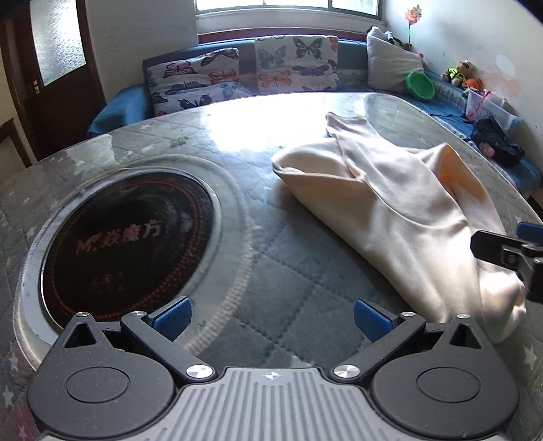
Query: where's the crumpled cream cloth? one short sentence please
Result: it's lying on the grey table, to the right of the round black thing.
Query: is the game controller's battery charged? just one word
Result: unknown
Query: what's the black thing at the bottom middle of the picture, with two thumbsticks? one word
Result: gamepad
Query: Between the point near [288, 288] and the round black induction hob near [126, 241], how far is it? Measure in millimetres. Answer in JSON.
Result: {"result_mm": 179}
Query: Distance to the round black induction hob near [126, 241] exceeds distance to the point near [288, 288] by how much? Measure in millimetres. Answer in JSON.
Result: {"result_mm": 41}
